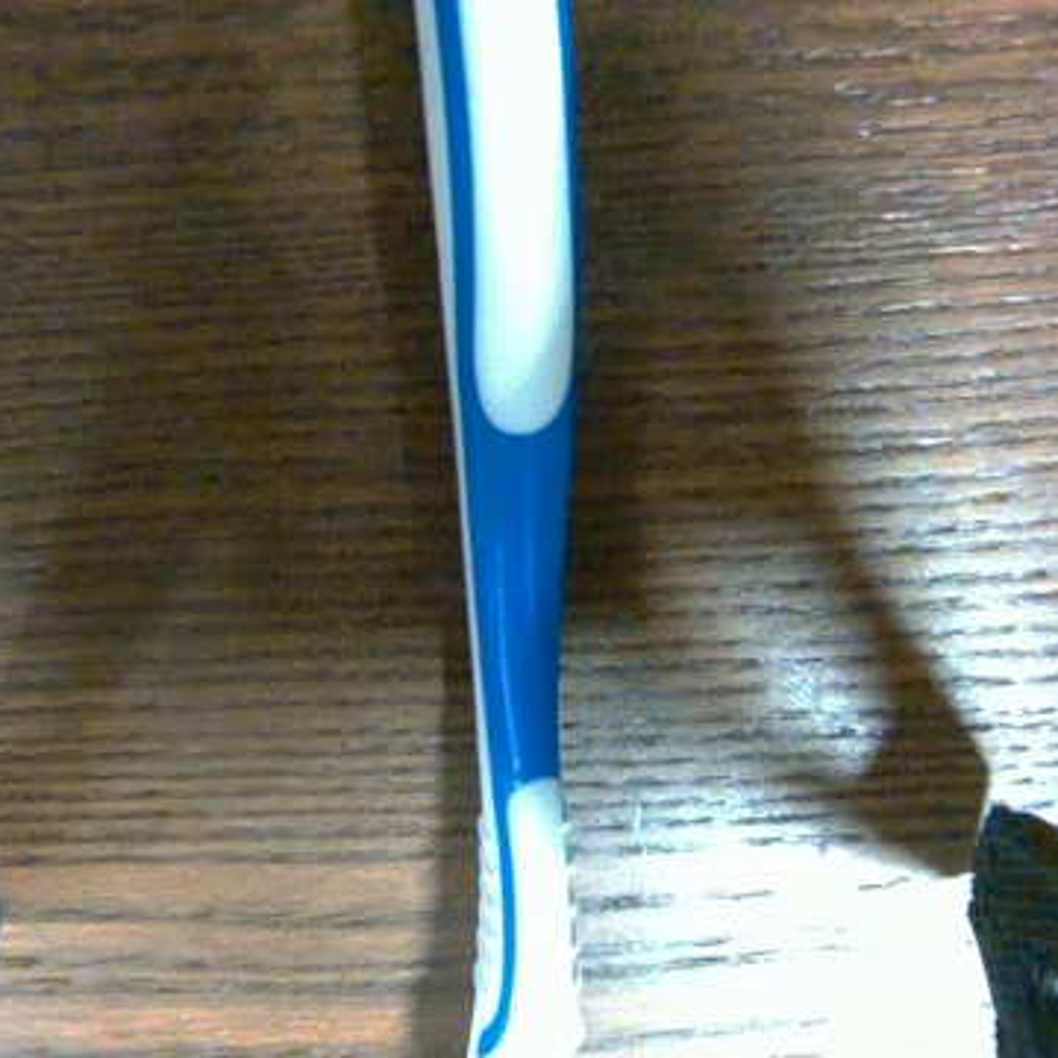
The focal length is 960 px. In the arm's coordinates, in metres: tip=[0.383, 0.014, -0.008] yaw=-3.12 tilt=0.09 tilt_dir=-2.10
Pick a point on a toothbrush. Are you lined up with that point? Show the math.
Toothbrush: pixel (495, 42)
Spot straight below the gripper: (446, 852)
Gap right in the image ≈ 0.003 m
Gap up in the image ≈ 0.073 m
Image right, in the arm's axes = (cos(yaw), sin(yaw)) = (cos(-3.12), sin(-3.12)) = (-1.000, -0.022)
Image up, in the arm's axes = (-sin(yaw), cos(yaw)) = (0.022, -1.000)
Move = gap right × image right + gap up × image up = 0.003 × (-1.000, -0.022) + 0.073 × (0.022, -1.000) = (-0.001, -0.073) m
New position = tip + move = (0.383, 0.014) + (-0.001, -0.073) = (0.382, -0.059) m
Distance to move = √((-0.001)² + (-0.073)²) = 0.073 m
Lined up (within 0.02 m)? 0.073 ≥ 0.02, so no
